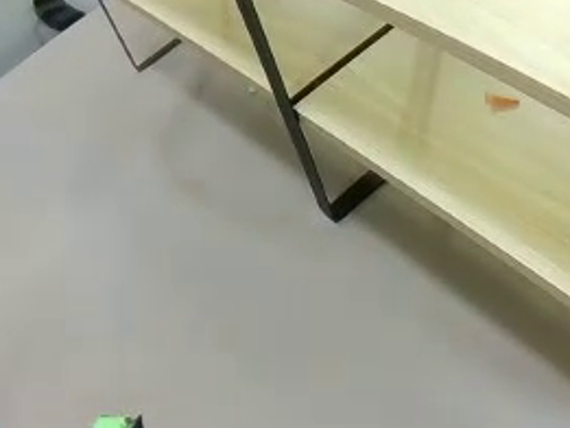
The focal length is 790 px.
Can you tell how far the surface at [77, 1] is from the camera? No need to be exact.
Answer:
The depth is 2689 mm.
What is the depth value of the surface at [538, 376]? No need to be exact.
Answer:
About 628 mm.
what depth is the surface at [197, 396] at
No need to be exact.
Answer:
About 716 mm from the camera.
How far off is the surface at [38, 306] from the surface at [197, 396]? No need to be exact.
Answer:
The distance is about 236 mm.
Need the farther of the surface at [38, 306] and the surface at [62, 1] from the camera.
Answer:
The surface at [62, 1], by depth.
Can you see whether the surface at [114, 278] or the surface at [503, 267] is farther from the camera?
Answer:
My answer is the surface at [114, 278].
